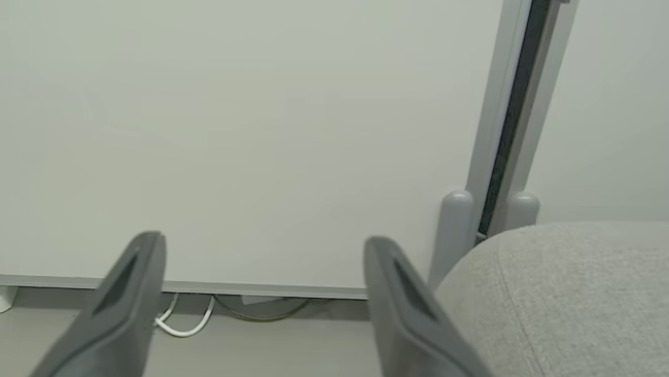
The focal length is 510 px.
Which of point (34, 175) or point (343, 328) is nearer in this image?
point (34, 175)

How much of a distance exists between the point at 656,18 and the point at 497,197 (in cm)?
25.7

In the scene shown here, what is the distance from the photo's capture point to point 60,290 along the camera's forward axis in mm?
801

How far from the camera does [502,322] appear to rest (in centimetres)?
32.2

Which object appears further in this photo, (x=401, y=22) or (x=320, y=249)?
(x=320, y=249)

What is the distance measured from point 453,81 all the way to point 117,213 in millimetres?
463

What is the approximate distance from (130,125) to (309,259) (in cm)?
30.1

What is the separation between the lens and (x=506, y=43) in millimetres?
595

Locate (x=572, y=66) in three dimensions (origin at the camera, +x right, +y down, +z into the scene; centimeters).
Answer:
(26.3, -13.5, 60.8)

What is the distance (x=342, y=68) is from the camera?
59.4cm

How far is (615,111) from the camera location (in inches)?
25.00

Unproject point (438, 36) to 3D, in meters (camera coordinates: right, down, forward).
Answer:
(0.112, -0.166, 0.586)

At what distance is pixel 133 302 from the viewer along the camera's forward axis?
0.081 m

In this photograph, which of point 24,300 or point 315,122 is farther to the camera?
point 24,300

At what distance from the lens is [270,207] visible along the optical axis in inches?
26.48

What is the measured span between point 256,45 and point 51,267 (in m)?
0.451

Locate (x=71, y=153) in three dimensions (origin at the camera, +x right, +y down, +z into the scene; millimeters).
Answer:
(-342, -46, 623)

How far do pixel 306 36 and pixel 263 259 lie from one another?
30.8cm

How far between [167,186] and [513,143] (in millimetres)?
442

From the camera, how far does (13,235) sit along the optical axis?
674mm

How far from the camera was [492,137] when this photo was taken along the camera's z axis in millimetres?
647

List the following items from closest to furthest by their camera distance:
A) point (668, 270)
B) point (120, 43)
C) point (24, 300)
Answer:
point (668, 270) < point (120, 43) < point (24, 300)

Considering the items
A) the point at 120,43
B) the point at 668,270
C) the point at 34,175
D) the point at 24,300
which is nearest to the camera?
the point at 668,270
